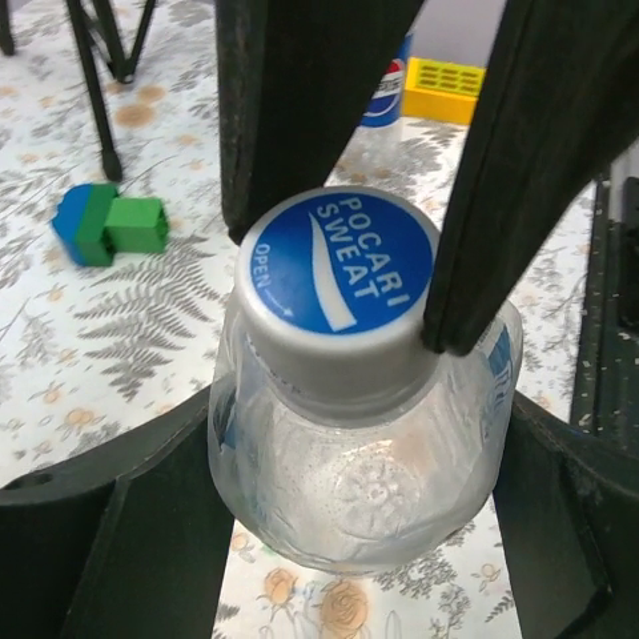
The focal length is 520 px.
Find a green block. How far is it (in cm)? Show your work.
Pixel: (136, 225)
Endpoints: (137, 199), (137, 252)
Size in pixels = 252 - 199 = 53 px
Physical size ≈ 4.3 cm
Distance = focal length × physical size / size in pixels = 520 × 4.3 / 53 = 42.2 cm
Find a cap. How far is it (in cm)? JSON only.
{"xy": [334, 266], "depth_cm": 6.8}
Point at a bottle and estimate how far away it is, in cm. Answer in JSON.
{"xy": [358, 439], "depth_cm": 9.0}
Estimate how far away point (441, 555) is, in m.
0.321
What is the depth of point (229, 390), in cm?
10.7
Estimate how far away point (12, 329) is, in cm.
37.8
